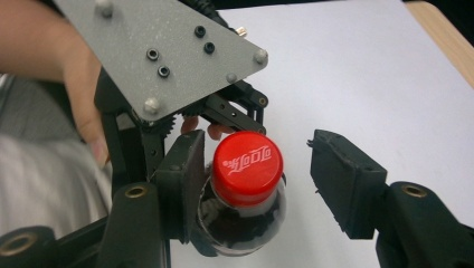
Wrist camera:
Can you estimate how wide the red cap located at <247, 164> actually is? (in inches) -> Maybe 1.2 inches.
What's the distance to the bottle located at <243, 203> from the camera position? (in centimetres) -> That's 11.2 centimetres.
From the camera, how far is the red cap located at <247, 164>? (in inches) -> Somewhere near 4.2 inches.
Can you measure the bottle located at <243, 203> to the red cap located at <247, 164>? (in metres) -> Best guess: 0.019 metres.
